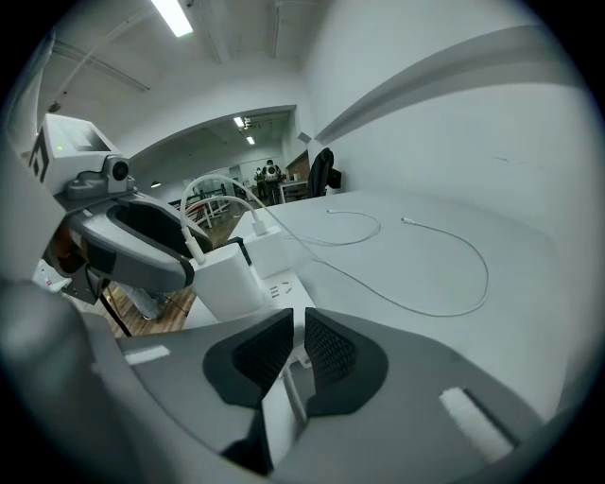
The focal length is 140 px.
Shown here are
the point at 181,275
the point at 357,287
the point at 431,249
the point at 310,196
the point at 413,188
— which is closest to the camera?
the point at 181,275

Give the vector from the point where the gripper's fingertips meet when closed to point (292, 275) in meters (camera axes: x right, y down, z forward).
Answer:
(-0.008, -0.004, 0.079)

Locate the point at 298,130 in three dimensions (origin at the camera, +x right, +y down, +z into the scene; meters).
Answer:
(-0.108, -1.992, 2.241)

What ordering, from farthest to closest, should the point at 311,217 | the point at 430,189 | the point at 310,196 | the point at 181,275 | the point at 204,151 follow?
the point at 204,151, the point at 310,196, the point at 430,189, the point at 311,217, the point at 181,275

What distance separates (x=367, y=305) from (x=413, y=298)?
0.060 metres

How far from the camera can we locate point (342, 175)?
6.177ft

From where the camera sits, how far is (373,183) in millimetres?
1287

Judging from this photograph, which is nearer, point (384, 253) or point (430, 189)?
point (384, 253)

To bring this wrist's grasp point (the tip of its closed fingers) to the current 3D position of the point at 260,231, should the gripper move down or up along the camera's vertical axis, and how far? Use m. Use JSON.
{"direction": "up", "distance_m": 0.063}

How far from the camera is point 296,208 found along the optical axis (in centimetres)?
65.8

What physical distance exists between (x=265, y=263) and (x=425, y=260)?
25.6cm

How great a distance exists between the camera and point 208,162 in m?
4.439

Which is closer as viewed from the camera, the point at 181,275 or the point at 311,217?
the point at 181,275

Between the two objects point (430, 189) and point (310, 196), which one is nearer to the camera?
point (430, 189)

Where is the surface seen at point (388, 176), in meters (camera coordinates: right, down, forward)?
(0.729, -0.540, 1.055)

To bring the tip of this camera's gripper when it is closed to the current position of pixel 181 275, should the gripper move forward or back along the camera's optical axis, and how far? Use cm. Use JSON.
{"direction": "back", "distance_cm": 2.4}

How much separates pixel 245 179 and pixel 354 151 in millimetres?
4887

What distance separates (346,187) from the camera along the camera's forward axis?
6.108ft

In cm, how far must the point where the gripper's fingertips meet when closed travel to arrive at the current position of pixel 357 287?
10.8

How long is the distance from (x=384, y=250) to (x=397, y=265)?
1.79 inches

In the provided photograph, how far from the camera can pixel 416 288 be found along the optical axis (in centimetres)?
15.2

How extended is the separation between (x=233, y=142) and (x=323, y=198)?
584.9cm

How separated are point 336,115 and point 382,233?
1.668 metres

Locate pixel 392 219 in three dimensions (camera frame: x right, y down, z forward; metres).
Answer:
(0.258, -0.056, 0.372)

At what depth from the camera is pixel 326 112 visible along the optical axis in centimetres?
143.5

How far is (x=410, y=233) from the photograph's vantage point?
281 millimetres

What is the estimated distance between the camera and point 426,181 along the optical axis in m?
0.717
